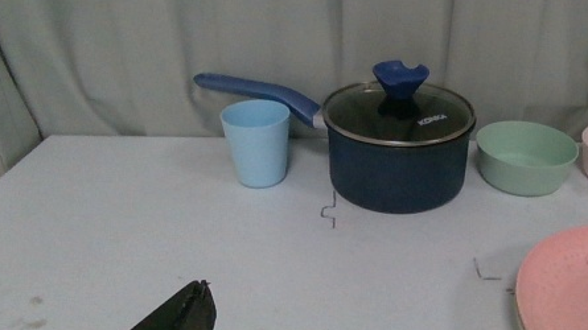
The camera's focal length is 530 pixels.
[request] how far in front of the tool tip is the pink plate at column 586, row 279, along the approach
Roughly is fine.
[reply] 28 cm
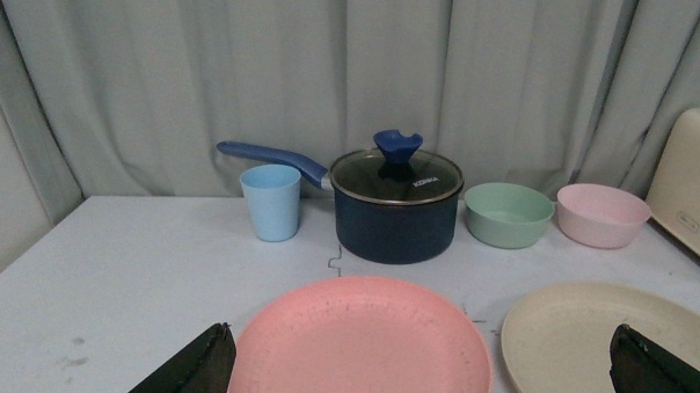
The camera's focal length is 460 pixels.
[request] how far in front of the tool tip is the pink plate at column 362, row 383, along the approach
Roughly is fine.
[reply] 21 cm
